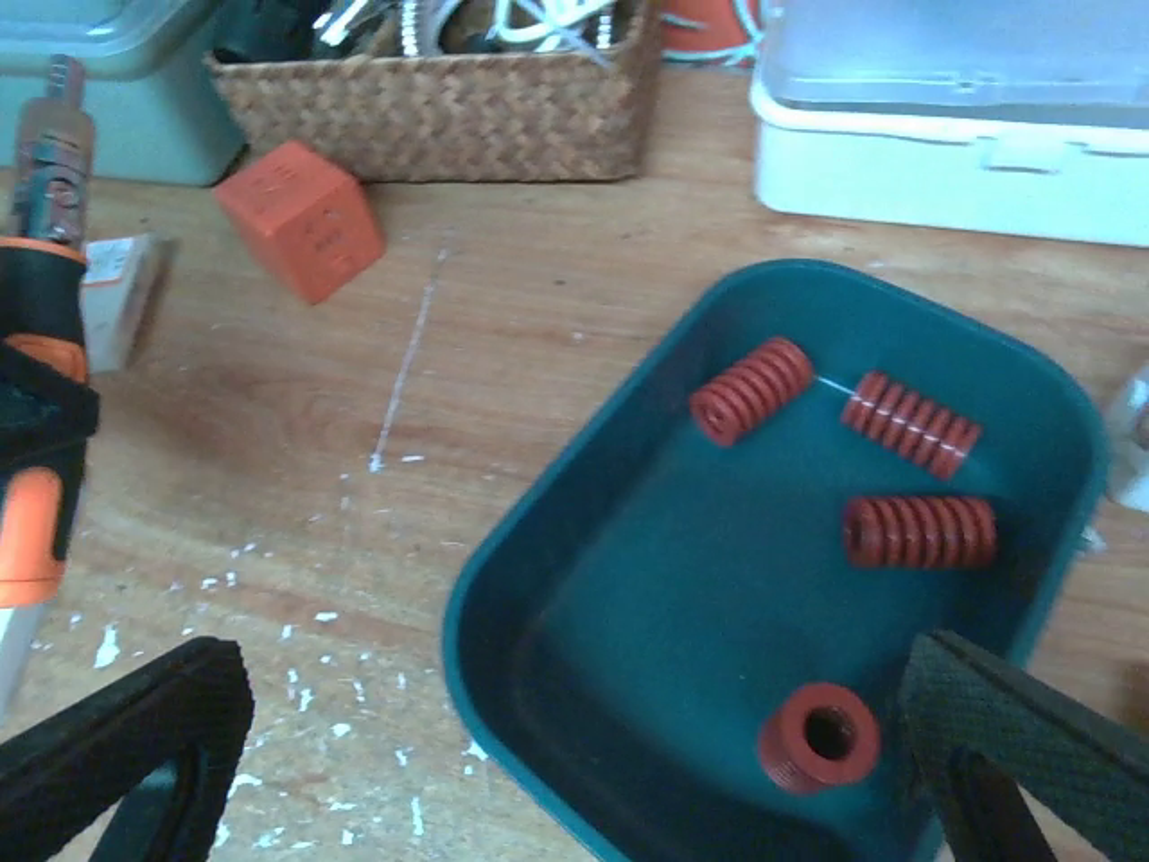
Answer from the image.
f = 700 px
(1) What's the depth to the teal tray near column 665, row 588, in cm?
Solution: 29.8 cm
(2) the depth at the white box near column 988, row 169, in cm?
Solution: 35.5 cm
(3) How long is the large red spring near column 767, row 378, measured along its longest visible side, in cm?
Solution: 5.9 cm
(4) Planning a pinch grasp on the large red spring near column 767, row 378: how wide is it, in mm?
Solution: 28 mm
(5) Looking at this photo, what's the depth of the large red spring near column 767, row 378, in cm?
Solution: 32.3 cm
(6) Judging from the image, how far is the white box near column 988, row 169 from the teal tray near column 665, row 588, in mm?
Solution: 273 mm
